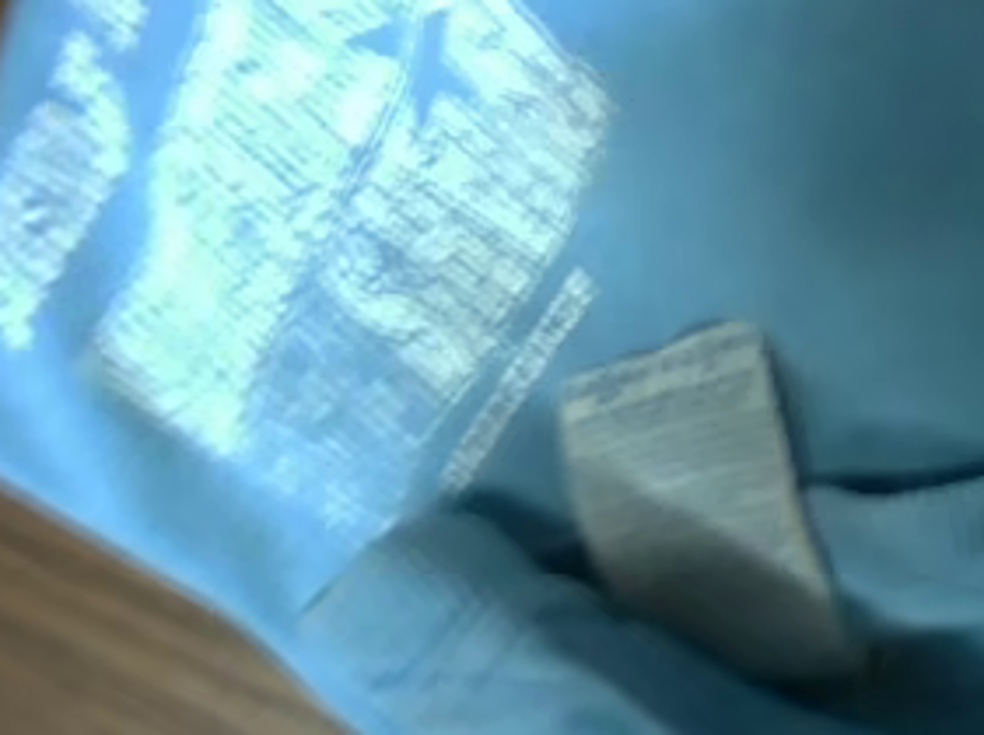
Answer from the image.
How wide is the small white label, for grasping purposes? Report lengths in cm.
3.3 cm
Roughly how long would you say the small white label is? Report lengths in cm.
5.0 cm
